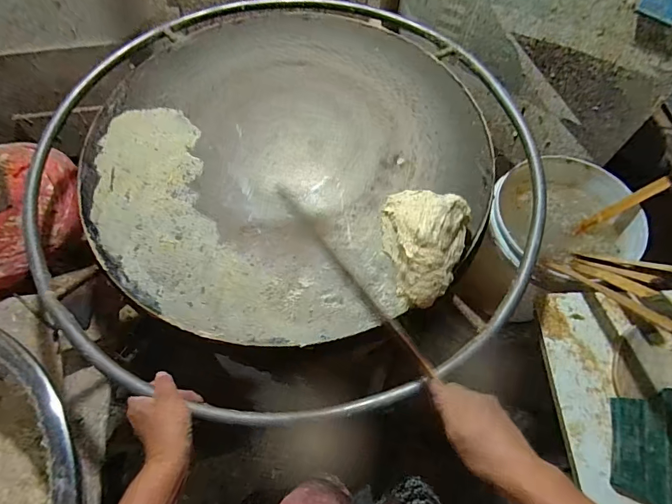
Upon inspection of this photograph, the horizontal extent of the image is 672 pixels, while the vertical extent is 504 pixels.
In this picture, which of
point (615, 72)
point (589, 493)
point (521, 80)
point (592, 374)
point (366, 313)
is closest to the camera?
point (366, 313)

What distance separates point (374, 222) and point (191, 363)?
91.8cm

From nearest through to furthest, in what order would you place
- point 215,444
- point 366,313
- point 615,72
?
point 366,313
point 615,72
point 215,444

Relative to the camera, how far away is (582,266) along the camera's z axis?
0.791 meters

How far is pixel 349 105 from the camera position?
26.20 inches

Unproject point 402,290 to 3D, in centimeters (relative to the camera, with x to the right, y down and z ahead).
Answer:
(8.6, 5.1, 51.7)

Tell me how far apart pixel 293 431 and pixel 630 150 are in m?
1.239

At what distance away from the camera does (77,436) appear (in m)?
0.637

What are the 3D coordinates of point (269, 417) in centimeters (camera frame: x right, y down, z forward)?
(-7.9, 19.6, 46.7)

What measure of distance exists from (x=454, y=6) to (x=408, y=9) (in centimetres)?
12.6

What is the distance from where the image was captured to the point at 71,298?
0.709 meters

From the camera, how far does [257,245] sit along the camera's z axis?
0.554 m

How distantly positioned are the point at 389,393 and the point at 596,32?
2.559 feet

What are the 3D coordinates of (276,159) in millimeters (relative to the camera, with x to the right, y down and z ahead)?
(-93, -144, 616)

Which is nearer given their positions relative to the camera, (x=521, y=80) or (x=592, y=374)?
(x=592, y=374)

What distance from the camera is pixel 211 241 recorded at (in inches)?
21.94

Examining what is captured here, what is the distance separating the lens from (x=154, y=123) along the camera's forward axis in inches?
25.67

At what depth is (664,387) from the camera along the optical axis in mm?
623

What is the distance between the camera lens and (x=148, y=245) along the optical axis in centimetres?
55.4

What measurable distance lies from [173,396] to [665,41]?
95.9 cm

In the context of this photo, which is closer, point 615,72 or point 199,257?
point 199,257

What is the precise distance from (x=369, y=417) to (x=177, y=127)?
2.981 ft

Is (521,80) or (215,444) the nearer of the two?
(521,80)
